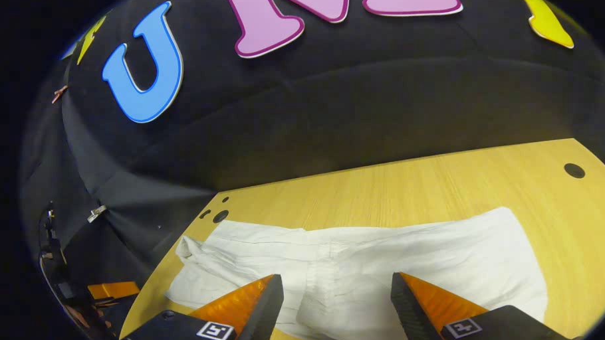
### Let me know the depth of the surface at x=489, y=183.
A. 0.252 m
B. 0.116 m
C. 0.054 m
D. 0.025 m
A

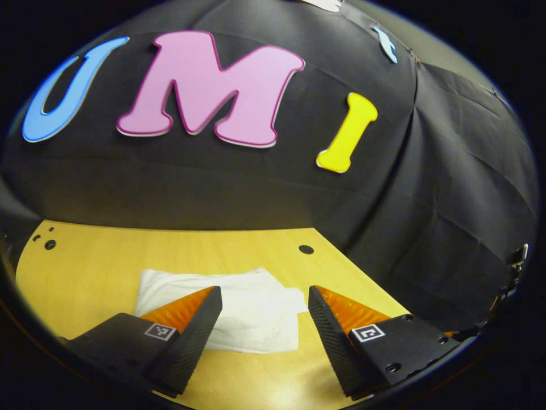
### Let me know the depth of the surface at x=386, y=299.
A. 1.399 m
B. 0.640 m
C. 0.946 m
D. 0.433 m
D

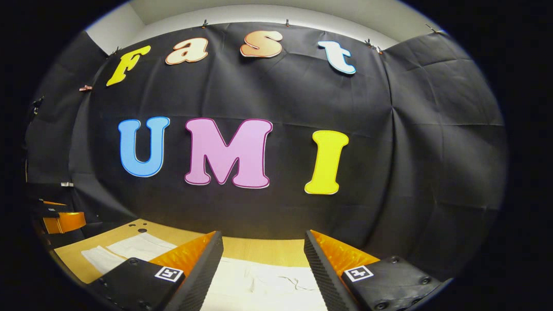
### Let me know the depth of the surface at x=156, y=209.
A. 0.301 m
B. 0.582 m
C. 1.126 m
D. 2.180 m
B

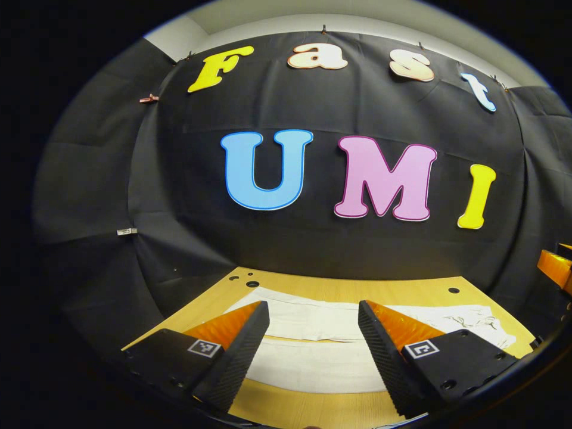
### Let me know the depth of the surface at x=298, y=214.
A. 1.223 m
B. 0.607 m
B

